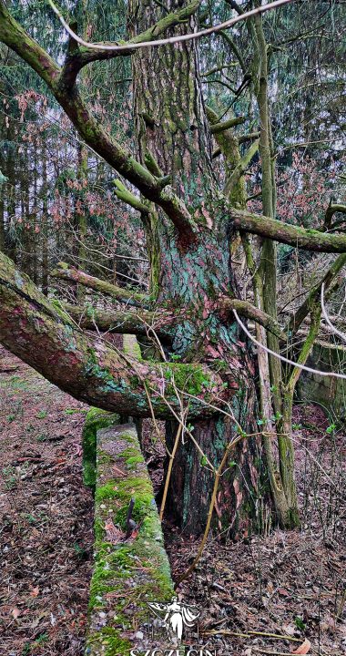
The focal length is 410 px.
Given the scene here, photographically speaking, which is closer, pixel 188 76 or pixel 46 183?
pixel 188 76

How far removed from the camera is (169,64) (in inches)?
135

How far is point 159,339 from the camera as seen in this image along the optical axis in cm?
345

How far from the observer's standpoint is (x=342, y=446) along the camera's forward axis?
5785 millimetres

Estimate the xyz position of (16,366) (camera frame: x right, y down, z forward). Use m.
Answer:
(-3.72, 0.92, 9.85)

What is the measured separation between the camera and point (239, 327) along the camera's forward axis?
11.4ft

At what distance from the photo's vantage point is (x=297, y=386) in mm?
7711

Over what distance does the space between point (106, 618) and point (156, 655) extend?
247mm

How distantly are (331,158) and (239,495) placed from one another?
22.0 feet

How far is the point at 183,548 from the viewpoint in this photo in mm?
3102

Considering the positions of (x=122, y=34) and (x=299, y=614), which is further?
(x=122, y=34)

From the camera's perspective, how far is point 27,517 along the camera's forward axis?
12.3 ft

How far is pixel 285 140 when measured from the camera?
8.66 m

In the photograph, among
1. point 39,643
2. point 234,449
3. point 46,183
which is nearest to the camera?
point 39,643

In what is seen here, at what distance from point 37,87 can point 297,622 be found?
12.3m

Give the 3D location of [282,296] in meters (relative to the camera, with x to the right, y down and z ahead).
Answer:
(1.78, -0.51, 6.73)

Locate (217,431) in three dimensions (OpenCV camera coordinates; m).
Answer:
(0.34, 0.80, 3.21)

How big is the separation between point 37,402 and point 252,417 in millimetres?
4987

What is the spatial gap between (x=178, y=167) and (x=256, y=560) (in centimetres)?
310

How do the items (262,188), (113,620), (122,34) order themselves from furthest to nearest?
(122,34)
(262,188)
(113,620)

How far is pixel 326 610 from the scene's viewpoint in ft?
8.61

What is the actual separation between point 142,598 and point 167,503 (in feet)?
5.99

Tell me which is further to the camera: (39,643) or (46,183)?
(46,183)
